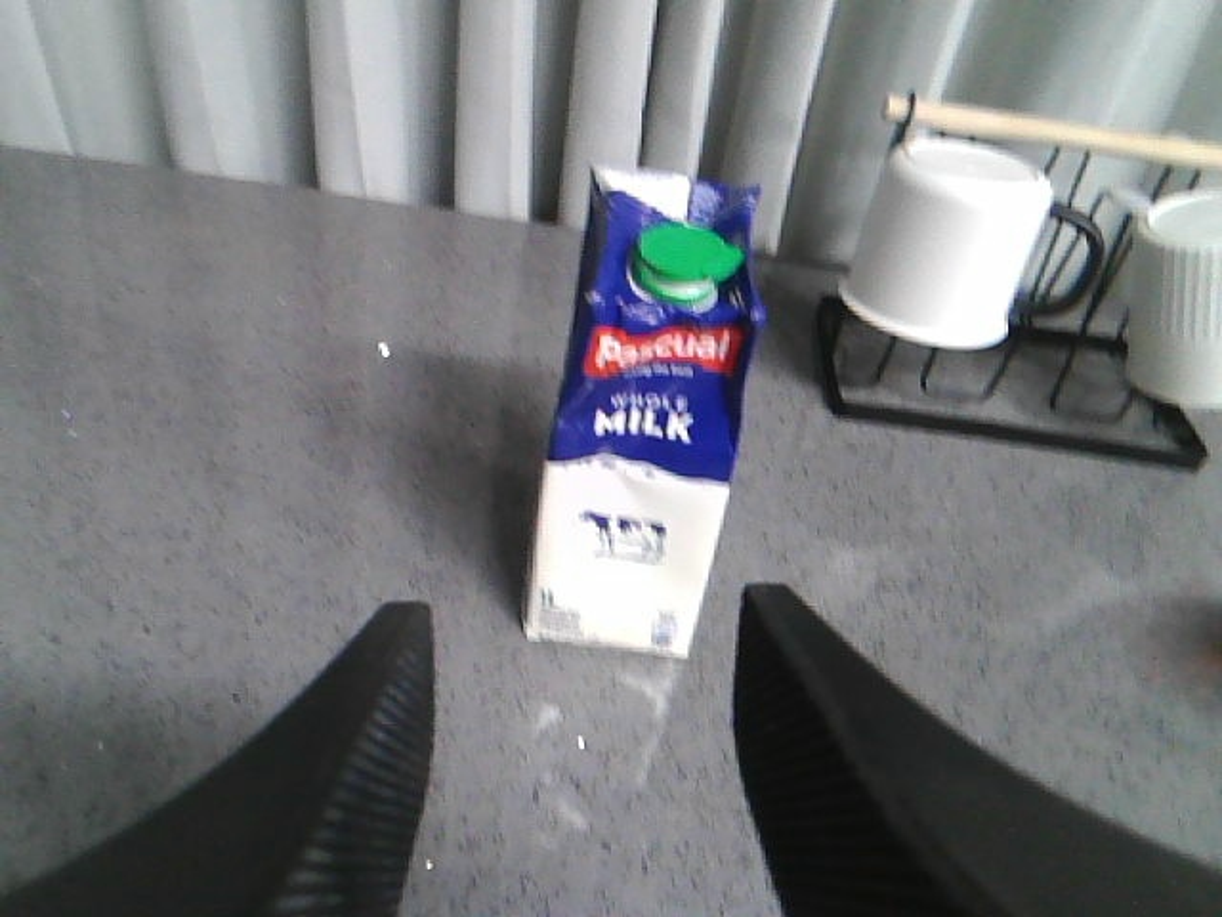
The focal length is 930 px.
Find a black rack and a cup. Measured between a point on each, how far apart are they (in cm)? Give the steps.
Black rack: at (1051, 390), depth ≈ 62.1 cm
Cup: at (957, 214), depth ≈ 47.7 cm
Gap in the image plane ≈ 14.3 cm
Depth gap = 62.1 - 47.7 = 14.4 cm
Distance = √(gap in the image plane² + depth gap²) = √(14.3² + 14.4²) = 20.3 cm
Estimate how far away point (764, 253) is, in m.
0.746
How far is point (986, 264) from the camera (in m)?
0.489
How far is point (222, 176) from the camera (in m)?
0.729
